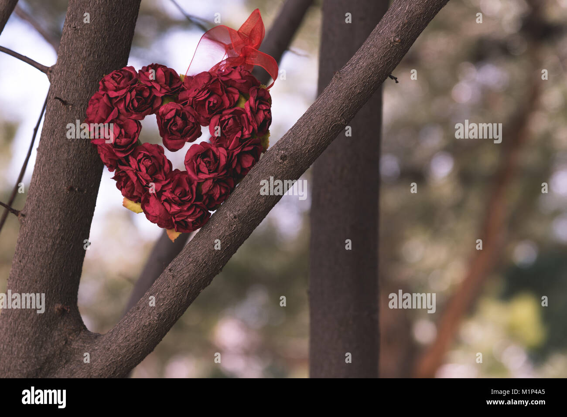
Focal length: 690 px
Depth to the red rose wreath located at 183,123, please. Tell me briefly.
Roughly 47.3 centimetres from the viewpoint.
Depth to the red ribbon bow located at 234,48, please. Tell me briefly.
Roughly 51.6 centimetres from the viewpoint.
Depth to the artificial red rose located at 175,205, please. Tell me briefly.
Roughly 46.7 centimetres from the viewpoint.
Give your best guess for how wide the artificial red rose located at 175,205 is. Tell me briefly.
About 4.0 centimetres, judging by the image.
